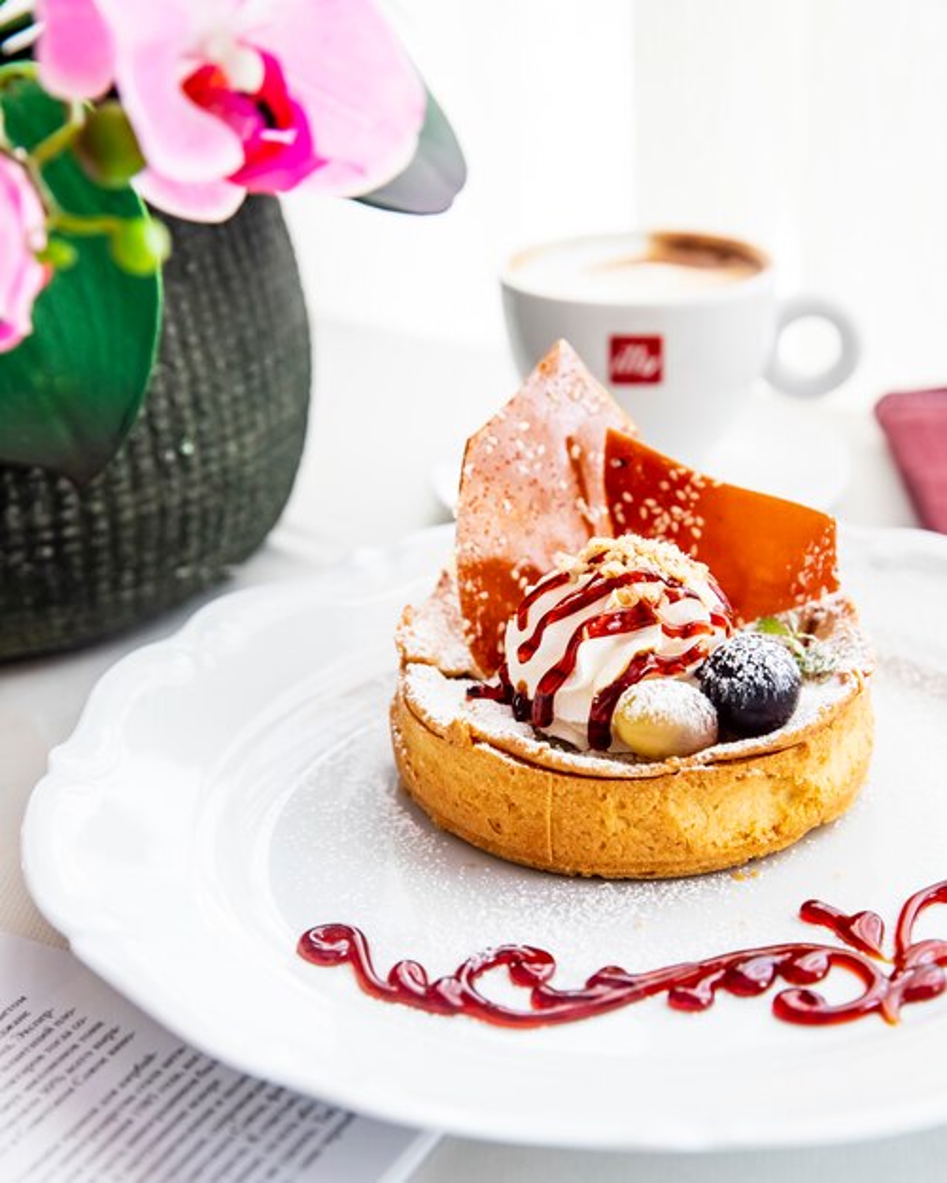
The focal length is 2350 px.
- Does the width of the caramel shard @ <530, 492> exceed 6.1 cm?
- no
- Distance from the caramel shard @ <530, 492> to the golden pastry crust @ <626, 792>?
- ~9.6 cm
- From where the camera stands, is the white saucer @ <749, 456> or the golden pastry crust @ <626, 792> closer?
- the golden pastry crust
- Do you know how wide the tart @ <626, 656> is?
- ~11.2 cm
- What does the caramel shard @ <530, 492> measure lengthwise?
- ~7.7 cm
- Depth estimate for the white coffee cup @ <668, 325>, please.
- ~68.1 cm
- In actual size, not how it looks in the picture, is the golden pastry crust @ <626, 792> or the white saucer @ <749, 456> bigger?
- the white saucer
